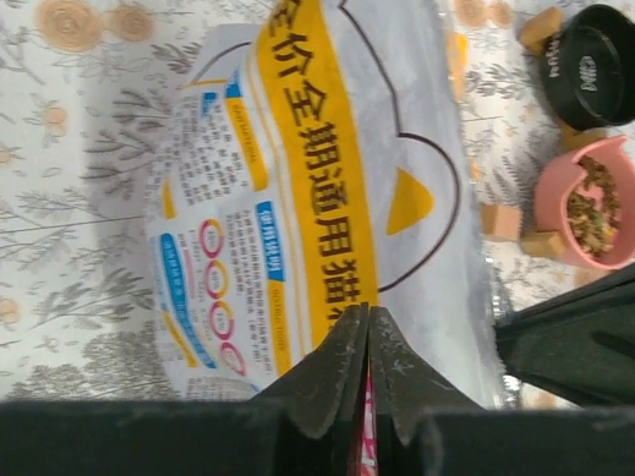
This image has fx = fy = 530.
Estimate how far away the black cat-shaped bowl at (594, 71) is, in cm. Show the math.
Actual span ≈ 12.4 cm
Edge pixels: (600, 5), (605, 126)
Apparent span = sqrt((605 - 600)^2 + (126 - 5)^2) = 121 px
Distance from the camera = focal length * actual span / apparent span = 530 * 12.4 / 121 = 54.3 cm
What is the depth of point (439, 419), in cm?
3.3
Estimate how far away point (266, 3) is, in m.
0.430
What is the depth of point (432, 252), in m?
0.166
